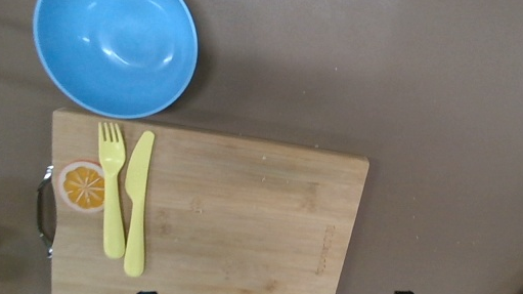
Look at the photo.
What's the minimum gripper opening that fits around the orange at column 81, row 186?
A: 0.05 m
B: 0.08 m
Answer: A
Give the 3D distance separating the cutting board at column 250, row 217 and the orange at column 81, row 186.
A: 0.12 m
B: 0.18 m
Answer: B
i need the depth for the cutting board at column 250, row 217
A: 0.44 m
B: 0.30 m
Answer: A
